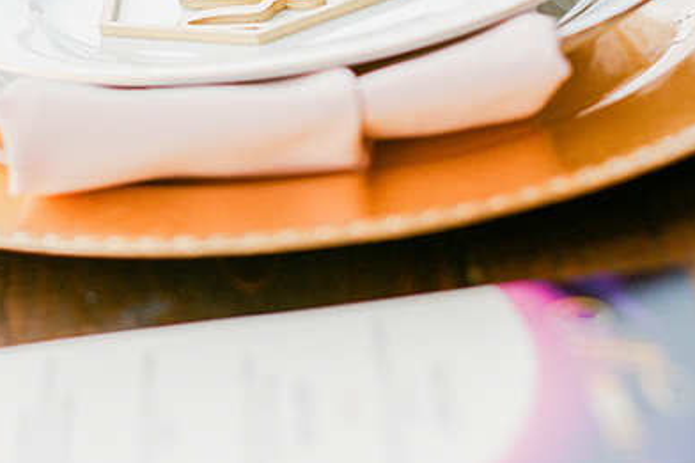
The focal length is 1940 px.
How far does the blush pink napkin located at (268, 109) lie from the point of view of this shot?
456 mm, roughly.
